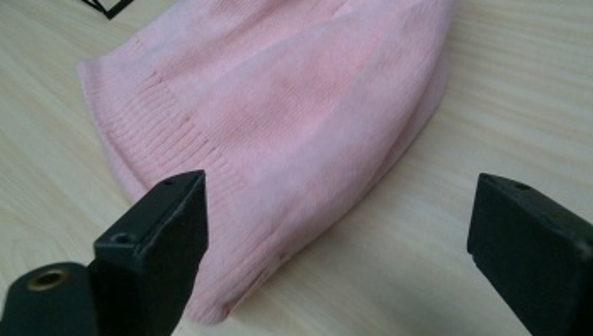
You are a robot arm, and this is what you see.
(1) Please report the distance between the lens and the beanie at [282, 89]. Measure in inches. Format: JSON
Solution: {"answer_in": 7.3}
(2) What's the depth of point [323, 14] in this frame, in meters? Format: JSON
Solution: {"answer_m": 0.205}
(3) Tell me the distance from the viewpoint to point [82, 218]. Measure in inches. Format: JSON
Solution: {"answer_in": 8.2}
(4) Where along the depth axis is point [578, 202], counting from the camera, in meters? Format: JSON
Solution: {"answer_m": 0.149}
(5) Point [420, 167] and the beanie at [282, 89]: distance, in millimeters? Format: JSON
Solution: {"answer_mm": 77}
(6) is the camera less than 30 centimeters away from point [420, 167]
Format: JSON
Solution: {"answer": true}
